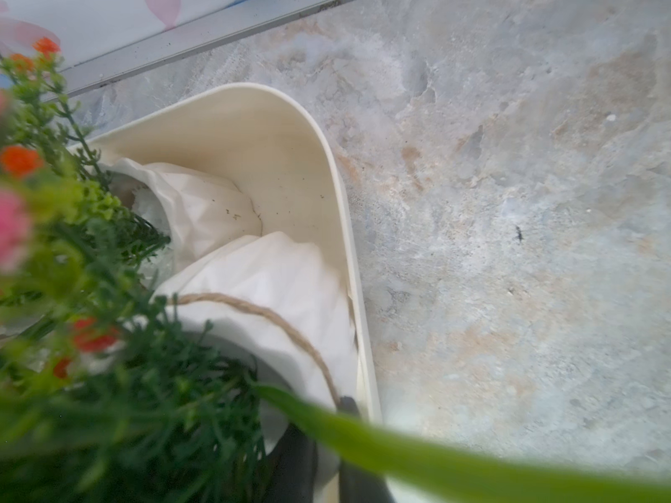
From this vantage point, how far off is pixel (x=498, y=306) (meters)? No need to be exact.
0.17m.
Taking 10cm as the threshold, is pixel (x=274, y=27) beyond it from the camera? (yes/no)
Yes
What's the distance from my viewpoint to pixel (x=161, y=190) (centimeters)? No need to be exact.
Depth: 13cm.
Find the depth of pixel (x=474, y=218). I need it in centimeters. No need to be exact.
The depth is 17cm.
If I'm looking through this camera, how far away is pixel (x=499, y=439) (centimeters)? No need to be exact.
Maybe 17cm.
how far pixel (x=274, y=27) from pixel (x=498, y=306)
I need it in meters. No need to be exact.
They're about 0.23m apart.
